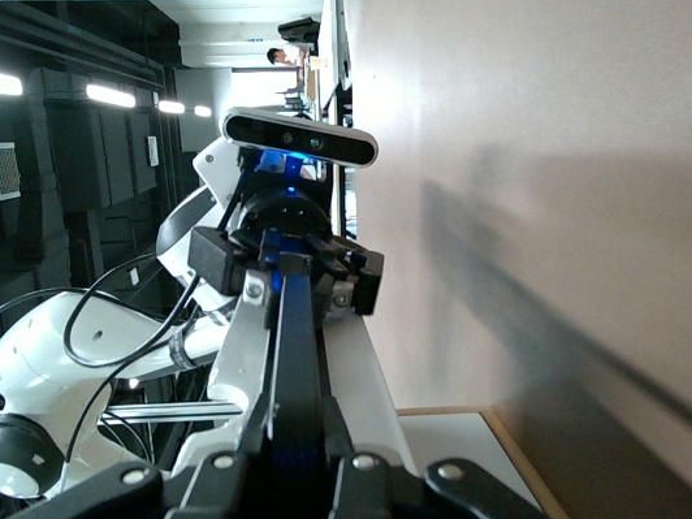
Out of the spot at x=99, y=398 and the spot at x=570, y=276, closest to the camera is the spot at x=570, y=276.
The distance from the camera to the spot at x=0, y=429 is 0.59 meters.
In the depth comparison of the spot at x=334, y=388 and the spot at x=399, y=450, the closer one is the spot at x=399, y=450.
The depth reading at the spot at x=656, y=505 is 0.22 meters.
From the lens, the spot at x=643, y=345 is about 0.22 meters away.
